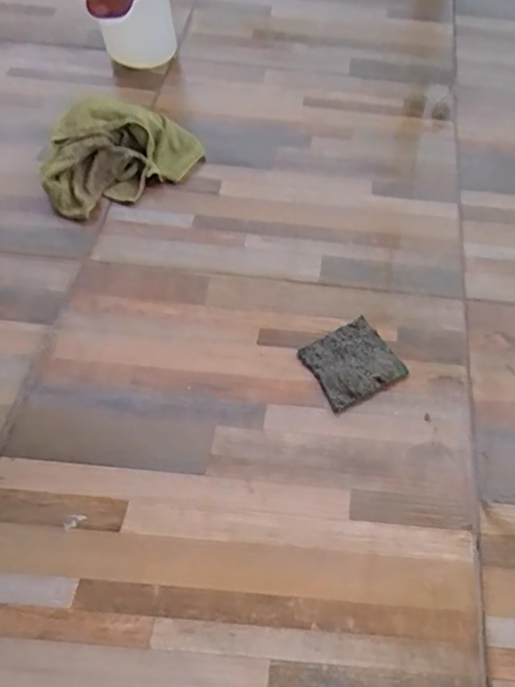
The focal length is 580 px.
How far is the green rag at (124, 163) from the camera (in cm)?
67.3
